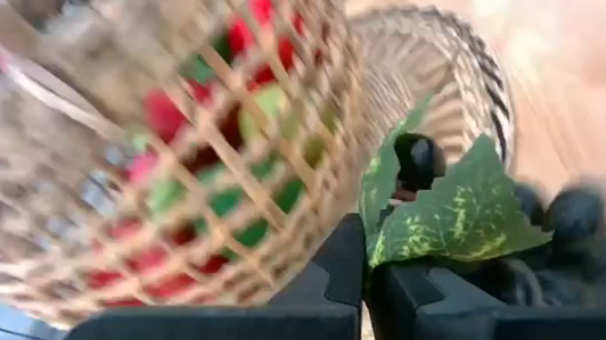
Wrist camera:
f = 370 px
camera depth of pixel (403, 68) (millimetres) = 309
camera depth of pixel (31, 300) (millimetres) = 196
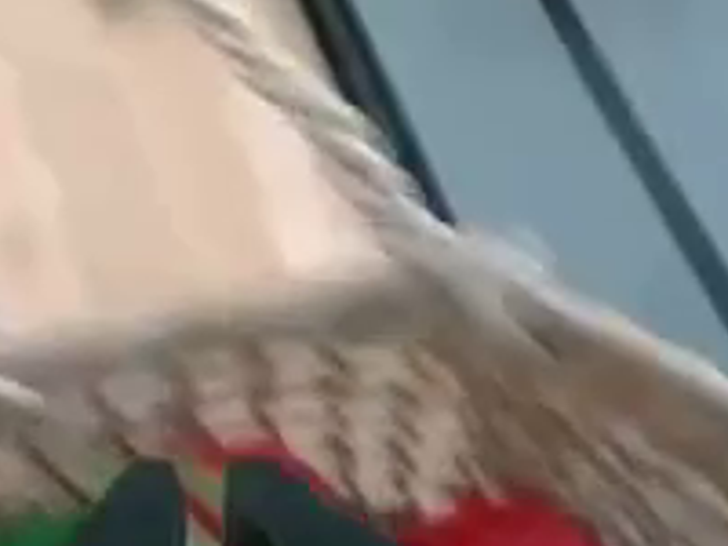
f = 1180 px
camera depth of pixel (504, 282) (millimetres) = 256
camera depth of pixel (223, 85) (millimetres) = 585
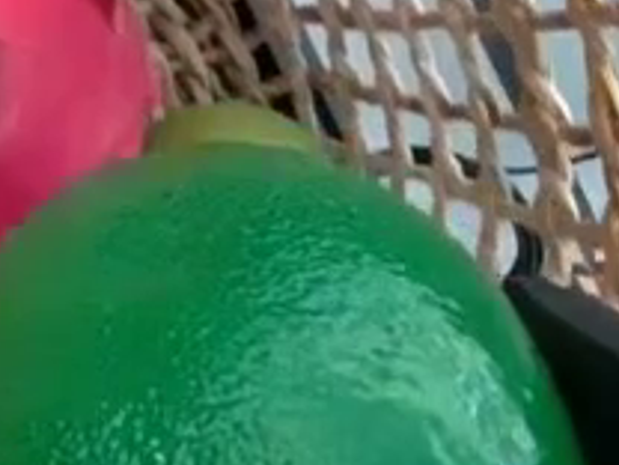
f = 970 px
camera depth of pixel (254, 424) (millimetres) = 70
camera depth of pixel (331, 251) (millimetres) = 79
